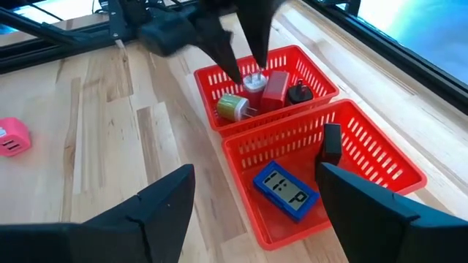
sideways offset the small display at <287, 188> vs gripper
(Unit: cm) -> Right: 4 cm
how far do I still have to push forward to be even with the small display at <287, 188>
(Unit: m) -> 0.12 m
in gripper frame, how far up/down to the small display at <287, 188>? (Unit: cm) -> Down: 9 cm
